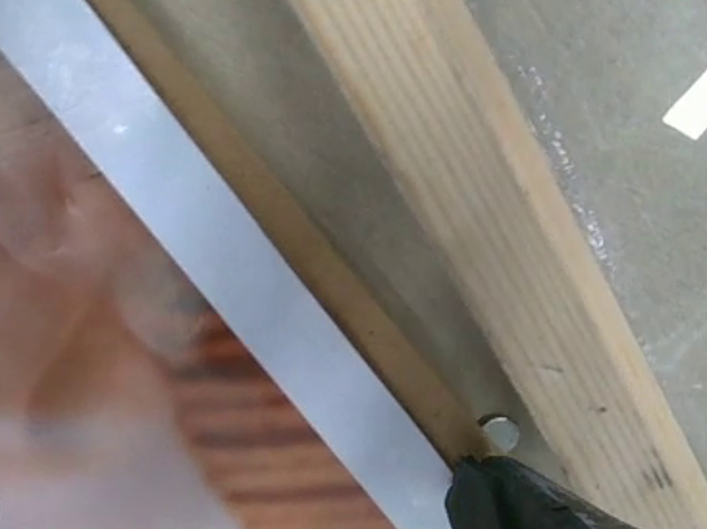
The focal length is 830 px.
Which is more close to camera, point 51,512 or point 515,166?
point 515,166

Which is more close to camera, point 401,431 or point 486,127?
point 486,127

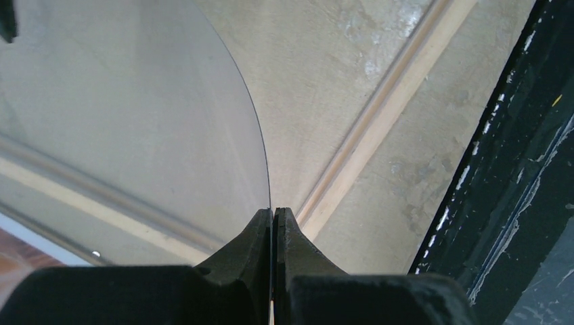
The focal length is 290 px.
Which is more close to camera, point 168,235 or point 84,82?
point 84,82

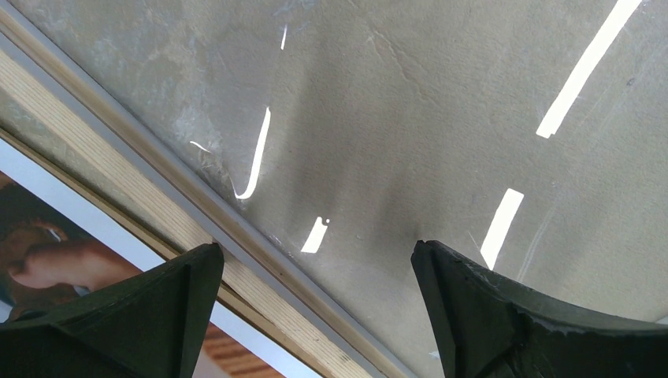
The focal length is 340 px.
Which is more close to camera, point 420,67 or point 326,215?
point 420,67

